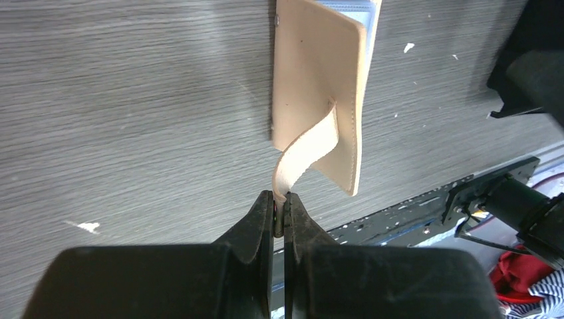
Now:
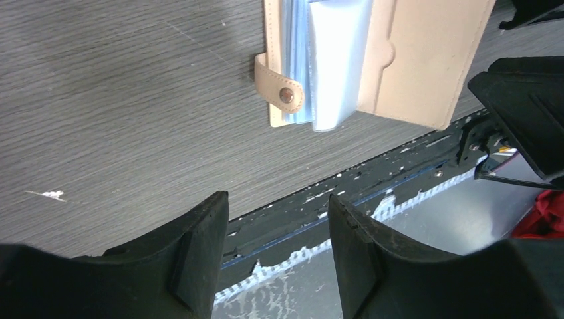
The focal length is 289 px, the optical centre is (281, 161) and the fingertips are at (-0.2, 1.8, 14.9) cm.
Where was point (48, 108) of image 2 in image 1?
[114, 145]
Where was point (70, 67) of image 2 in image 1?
[146, 110]
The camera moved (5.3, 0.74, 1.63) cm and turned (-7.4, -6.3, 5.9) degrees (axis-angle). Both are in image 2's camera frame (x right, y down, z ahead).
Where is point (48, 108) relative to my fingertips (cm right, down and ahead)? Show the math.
Same point in image 1: (114, 145)
Lens distortion: small
With the camera's turn undone = (114, 145) rotated by (7.4, 6.3, -5.9) degrees = (150, 124)
Shift in x = 150 - 48 = 102 px
Pixels from centre = 150 - 281 = -131 px
Depth = (focal length * move right - pixels from centre * move ahead) / shift = (289 * 5.3 - (-131) * 1.63) / 102 = (1531.7 - (-213.53)) / 102 = 1745.23 / 102 = 17.1 cm
Right of the camera ≈ -14.1 cm
Down from the camera ≈ -3.2 cm
From the fingertips = (right, down, depth) - fingertips = (-14.1, -3.2, 17.1) - (-0.2, 1.8, 14.9) = (-13.9, -5.0, 2.2) cm
Would closing now pinch that exact spot? no
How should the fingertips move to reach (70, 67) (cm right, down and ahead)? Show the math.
Same point in image 1: (146, 110)
Lens distortion: small
With the camera's turn undone = (146, 110) rotated by (7.4, 6.3, -5.9) degrees = (174, 86)
Shift in x = 174 - 70 = 104 px
Pixels from centre = 174 - 281 = -107 px
Depth = (focal length * move right - pixels from centre * move ahead) / shift = (289 * 5.3 - (-107) * 1.63) / 104 = (1531.7 - (-174.41)) / 104 = 1706.11 / 104 = 16.4 cm
Right of the camera ≈ -12.2 cm
Down from the camera ≈ -5.4 cm
From the fingertips = (right, down, depth) - fingertips = (-12.2, -5.4, 16.4) - (-0.2, 1.8, 14.9) = (-12.0, -7.2, 1.5) cm
Would closing now pinch that exact spot? no
